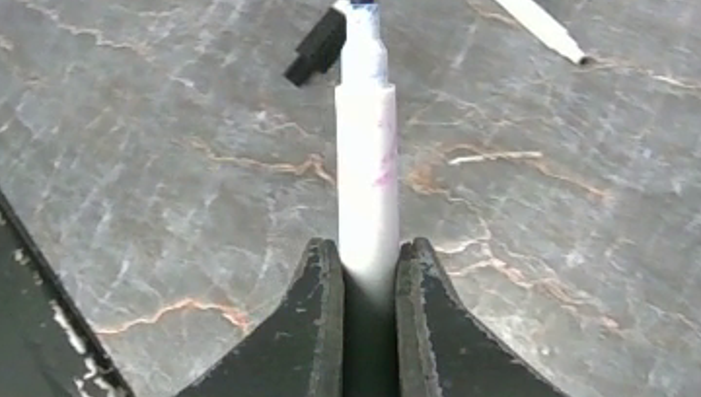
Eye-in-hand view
Question: how far away is the spot at (82,288) from the camera in this shot
Give it in cm. Number only.
Answer: 35.3

Question: Estimate the distance that separates the spot at (111,349) and the spot at (441,191). Give it in cm. Number only.
Answer: 14.4

Question: In the actual world, the spot at (82,288) is how far from the spot at (145,90), in cm? Number only.
Answer: 9.1

Question: In this picture, how far from the camera is the spot at (441,191), in cm? Number only.
Answer: 30.7

